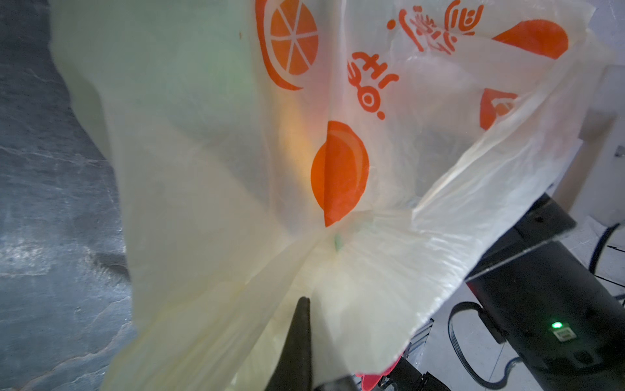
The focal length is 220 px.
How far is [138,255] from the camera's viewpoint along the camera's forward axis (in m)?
0.13

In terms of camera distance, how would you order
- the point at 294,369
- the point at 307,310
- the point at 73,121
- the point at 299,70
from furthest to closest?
the point at 299,70 → the point at 73,121 → the point at 307,310 → the point at 294,369

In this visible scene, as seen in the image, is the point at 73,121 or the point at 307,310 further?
the point at 73,121

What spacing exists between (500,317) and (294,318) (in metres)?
0.13

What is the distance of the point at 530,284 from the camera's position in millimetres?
113

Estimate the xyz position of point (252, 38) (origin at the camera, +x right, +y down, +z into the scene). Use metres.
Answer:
(-0.035, -0.081, 0.128)

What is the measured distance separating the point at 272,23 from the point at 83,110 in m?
0.11

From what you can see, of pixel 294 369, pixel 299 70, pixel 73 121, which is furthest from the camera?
pixel 299 70

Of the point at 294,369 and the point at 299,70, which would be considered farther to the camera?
the point at 299,70

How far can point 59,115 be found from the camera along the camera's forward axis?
0.328ft

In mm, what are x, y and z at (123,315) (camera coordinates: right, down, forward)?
(-120, 77, 139)

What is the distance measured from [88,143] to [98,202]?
0.03 m

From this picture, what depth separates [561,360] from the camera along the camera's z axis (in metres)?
0.11

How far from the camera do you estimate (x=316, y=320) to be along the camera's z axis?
7.8 centimetres

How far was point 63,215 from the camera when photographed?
110mm

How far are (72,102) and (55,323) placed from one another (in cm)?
11.0

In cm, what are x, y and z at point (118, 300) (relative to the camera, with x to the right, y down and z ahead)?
(-11.9, 6.6, 13.5)

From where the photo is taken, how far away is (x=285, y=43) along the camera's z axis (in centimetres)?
13.7

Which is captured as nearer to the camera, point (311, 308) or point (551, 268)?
point (311, 308)

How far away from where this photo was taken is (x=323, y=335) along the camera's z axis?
0.07 metres

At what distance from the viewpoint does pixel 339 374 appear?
2.28 inches

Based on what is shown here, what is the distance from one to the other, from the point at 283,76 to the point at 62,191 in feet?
0.43

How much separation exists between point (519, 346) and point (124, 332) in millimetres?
241
